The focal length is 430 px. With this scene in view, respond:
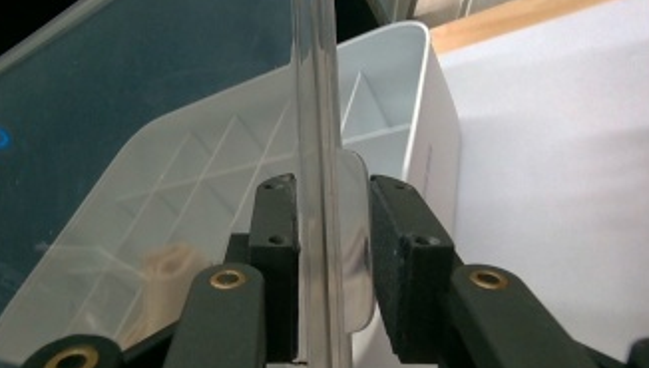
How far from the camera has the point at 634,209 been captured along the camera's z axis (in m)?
0.208

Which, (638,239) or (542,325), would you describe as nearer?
(542,325)

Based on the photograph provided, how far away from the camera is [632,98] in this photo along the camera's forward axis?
0.251 meters

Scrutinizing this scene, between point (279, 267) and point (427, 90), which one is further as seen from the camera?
point (427, 90)

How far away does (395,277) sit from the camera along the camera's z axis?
0.264 ft

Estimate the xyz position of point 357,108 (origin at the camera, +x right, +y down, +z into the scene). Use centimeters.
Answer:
(2.2, -5.2, 30.0)

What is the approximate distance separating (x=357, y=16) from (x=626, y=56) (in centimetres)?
128.2

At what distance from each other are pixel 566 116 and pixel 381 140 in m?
0.112

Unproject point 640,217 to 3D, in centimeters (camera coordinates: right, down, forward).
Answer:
(14.3, 1.5, 20.4)

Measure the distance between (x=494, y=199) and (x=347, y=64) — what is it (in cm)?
14.0

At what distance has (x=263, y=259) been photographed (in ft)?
0.249

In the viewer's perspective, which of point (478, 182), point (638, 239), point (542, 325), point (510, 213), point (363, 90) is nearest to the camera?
point (542, 325)

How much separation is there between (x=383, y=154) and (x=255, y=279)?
7.88 inches

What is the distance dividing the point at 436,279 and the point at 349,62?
0.258 metres

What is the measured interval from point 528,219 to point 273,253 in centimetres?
19.4

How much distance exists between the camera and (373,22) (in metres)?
1.487

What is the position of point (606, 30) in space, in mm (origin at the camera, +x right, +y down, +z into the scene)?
(186, -101, 298)

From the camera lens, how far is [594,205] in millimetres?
219

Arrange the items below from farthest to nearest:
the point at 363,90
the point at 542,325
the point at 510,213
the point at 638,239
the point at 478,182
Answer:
the point at 363,90 > the point at 478,182 > the point at 510,213 > the point at 638,239 > the point at 542,325

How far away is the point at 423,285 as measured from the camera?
0.077 meters

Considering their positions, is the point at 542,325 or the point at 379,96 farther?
the point at 379,96

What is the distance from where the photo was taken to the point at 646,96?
247 millimetres

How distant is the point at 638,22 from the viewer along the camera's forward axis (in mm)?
288
